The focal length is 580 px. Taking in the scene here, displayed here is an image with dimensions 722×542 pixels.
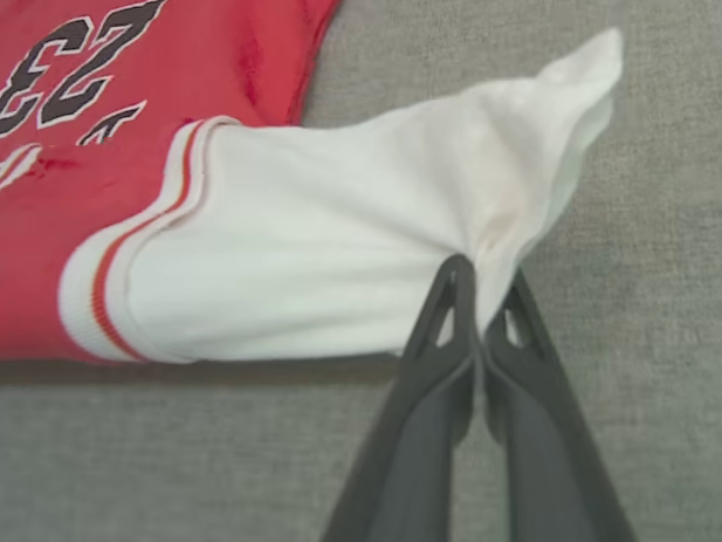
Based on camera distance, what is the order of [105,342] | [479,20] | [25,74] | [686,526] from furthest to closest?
1. [25,74]
2. [479,20]
3. [105,342]
4. [686,526]

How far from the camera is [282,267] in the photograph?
14.2cm

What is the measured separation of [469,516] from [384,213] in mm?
67

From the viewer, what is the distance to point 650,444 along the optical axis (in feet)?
0.38

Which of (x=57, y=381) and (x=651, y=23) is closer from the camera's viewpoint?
(x=651, y=23)

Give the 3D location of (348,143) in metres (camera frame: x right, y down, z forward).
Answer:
(-0.003, -0.030, 0.138)

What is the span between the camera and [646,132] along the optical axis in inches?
5.66

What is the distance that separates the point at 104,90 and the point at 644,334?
23.5cm

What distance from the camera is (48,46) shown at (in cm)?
31.2

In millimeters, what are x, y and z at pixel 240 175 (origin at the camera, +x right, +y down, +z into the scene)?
(-31, -25, 156)

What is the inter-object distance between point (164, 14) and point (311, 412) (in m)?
0.20

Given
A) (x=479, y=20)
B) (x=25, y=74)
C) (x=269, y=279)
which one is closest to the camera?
(x=269, y=279)

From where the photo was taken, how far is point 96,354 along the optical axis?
0.17 metres

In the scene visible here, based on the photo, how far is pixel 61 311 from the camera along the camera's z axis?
0.17 metres

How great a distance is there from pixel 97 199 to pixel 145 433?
0.240 ft

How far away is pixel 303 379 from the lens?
0.527 ft

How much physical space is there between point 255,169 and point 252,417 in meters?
0.07

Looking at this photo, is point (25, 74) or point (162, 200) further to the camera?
point (25, 74)

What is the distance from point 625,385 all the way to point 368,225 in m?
0.07

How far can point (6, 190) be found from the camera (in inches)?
9.45

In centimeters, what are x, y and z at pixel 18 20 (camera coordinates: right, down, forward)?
(-19.8, -14.6, 35.3)

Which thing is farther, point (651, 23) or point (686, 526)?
point (651, 23)

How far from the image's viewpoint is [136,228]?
0.17m
